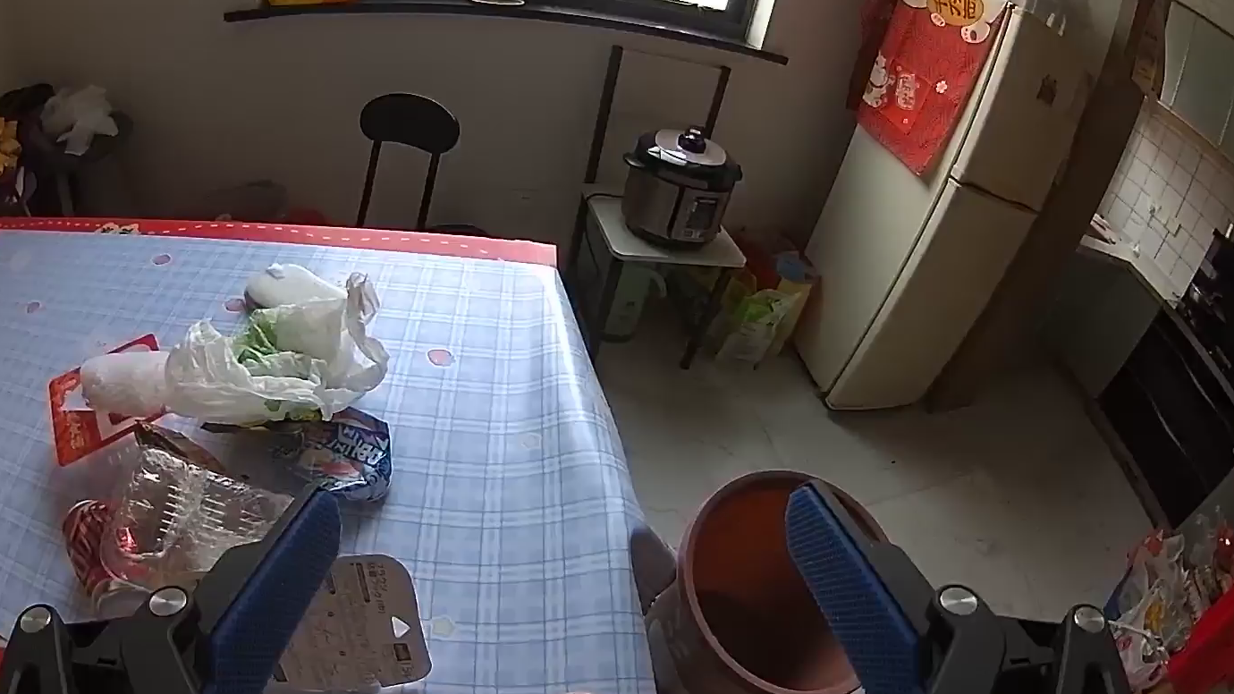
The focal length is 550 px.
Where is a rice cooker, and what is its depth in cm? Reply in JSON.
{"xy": [682, 179], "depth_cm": 125.2}
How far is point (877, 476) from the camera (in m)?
1.472
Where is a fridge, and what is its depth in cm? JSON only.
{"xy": [910, 256], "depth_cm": 128.2}
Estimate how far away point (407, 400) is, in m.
0.527
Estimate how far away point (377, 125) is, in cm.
112.2
